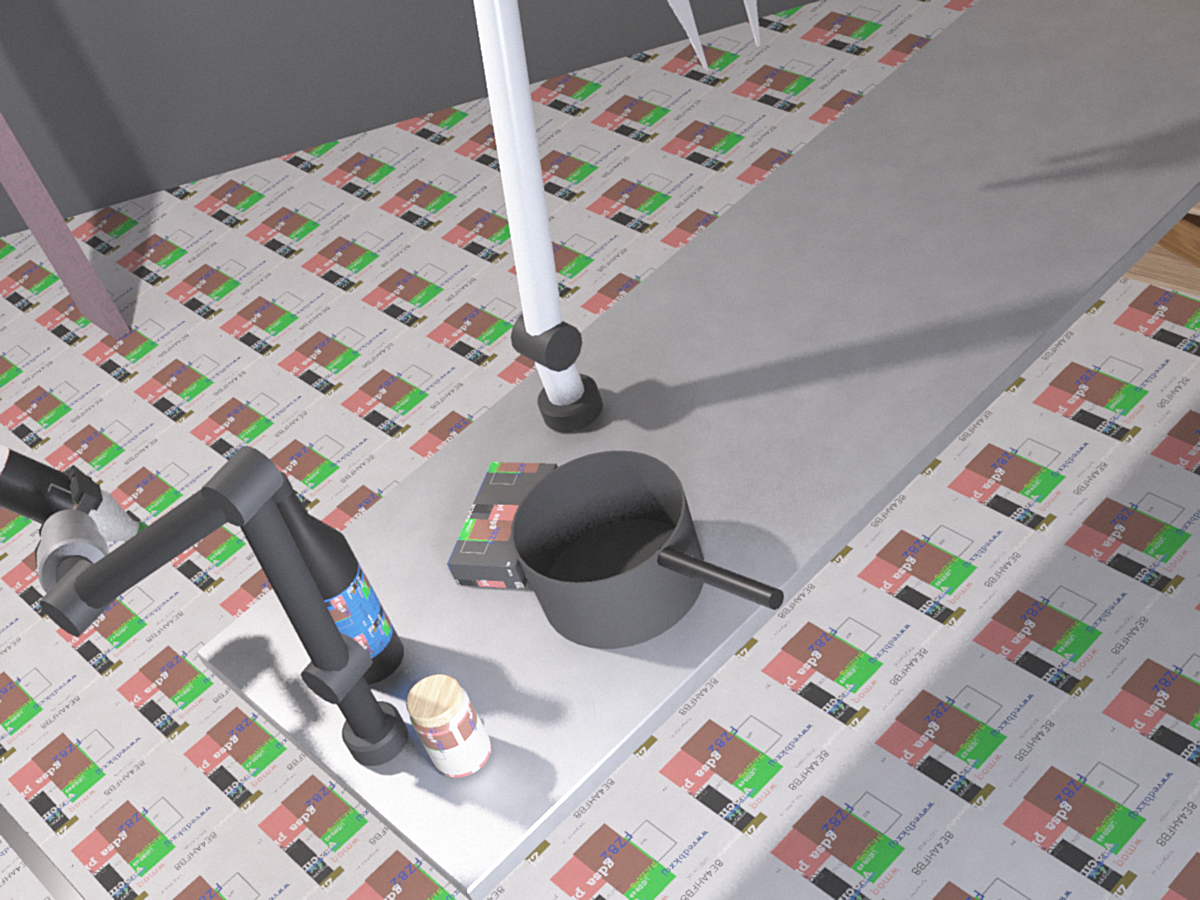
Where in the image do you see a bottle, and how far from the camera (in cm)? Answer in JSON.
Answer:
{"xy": [53, 496], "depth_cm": 193.0}

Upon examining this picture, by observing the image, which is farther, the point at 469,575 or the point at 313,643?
the point at 469,575

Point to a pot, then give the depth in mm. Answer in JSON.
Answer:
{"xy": [610, 538], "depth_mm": 2035}

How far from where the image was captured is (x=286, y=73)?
4105 mm

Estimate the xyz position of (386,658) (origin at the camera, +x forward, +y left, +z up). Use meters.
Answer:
(1.964, 0.243, -0.237)

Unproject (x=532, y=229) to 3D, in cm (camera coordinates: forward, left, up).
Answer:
(201.7, 7.9, 25.8)

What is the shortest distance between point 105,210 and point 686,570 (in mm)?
2904

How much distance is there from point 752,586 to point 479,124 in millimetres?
2586

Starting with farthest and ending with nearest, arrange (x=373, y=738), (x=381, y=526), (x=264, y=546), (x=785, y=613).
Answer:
(x=785, y=613) > (x=381, y=526) > (x=373, y=738) > (x=264, y=546)

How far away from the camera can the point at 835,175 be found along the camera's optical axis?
95.52 inches

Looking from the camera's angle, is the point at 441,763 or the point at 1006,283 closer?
the point at 441,763

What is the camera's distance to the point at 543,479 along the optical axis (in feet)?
6.473

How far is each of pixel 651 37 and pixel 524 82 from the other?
229.7cm

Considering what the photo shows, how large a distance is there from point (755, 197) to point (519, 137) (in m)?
0.580

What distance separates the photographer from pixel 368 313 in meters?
3.699

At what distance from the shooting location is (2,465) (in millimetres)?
1905

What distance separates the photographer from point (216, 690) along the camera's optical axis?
3.027 metres

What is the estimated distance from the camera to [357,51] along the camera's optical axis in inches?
160.81

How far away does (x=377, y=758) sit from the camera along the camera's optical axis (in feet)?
6.157
